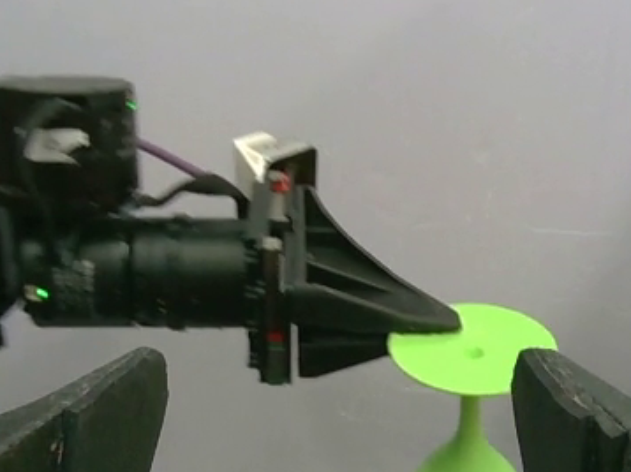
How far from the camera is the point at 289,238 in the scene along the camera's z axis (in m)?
0.339

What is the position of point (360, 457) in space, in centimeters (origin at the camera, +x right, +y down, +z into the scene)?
(5.2, 25.8, 79.2)

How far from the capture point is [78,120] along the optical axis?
310 millimetres

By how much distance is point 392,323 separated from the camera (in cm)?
31.6

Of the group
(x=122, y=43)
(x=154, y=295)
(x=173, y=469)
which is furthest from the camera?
(x=173, y=469)

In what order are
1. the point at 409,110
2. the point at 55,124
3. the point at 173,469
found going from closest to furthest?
the point at 55,124
the point at 409,110
the point at 173,469

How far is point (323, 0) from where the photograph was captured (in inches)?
24.97

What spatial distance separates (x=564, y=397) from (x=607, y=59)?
66.0 centimetres

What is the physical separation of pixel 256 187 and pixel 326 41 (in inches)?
12.60

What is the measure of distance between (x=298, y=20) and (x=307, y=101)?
7.2 cm

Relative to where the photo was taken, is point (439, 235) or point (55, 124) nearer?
point (55, 124)

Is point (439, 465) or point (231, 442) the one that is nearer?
point (439, 465)

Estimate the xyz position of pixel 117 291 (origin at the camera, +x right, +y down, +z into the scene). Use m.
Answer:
(-0.093, 0.026, 0.334)

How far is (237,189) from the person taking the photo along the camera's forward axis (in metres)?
0.401

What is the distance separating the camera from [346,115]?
0.668 m

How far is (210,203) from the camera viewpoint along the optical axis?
67.0cm

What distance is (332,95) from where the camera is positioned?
2.169 feet

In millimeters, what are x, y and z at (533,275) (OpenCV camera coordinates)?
(240, 43, 748)

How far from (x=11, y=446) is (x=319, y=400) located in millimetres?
693

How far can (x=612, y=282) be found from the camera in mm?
765

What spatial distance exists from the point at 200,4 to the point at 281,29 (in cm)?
7.2

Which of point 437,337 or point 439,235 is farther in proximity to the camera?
point 439,235

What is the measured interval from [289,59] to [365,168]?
125 millimetres
